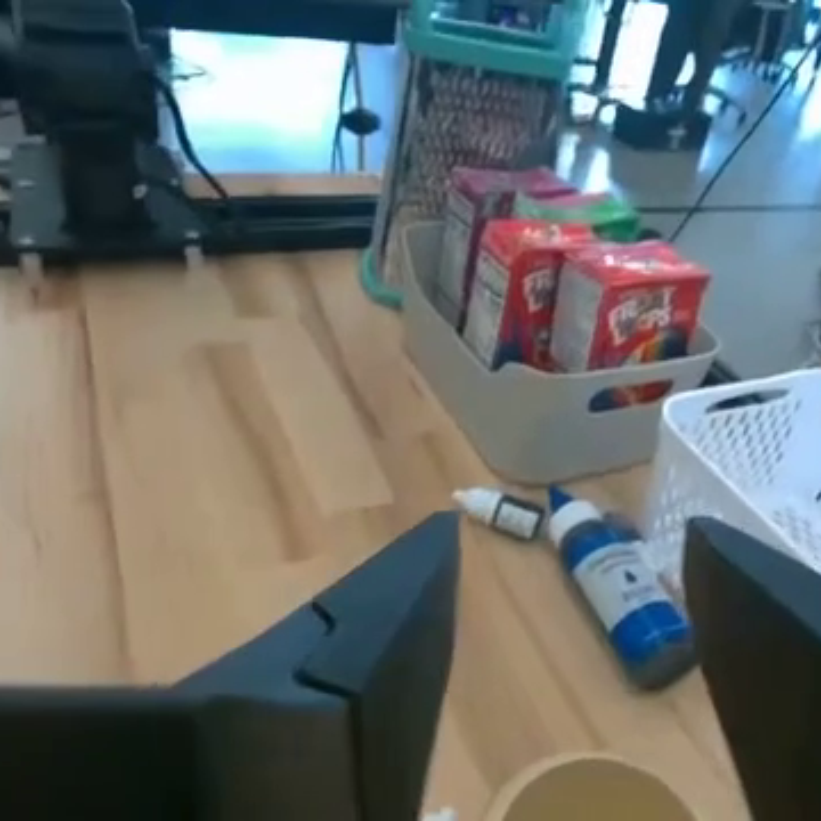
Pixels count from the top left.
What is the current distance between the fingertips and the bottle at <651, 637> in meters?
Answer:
The Euclidean distance from the gripper fingertips to the bottle at <651, 637> is 0.220 metres.
